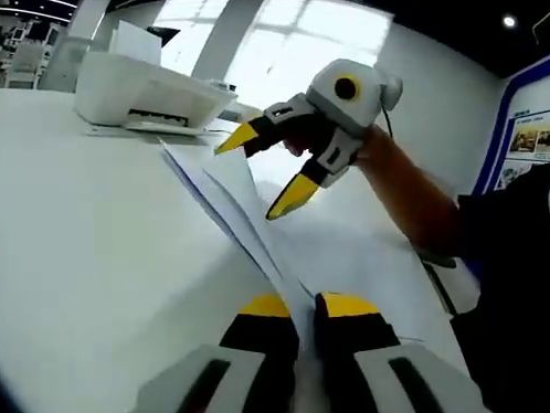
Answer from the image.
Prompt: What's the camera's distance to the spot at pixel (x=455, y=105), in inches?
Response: Its depth is about 69.8 in.

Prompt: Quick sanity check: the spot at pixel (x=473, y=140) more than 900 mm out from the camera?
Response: Yes.

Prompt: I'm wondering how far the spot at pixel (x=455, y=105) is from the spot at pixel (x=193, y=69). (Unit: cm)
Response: They're about 343.2 cm apart.

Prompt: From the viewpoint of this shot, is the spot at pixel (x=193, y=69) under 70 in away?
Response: No.

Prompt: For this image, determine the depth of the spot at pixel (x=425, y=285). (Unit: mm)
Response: The spot at pixel (x=425, y=285) sits about 247 mm away.

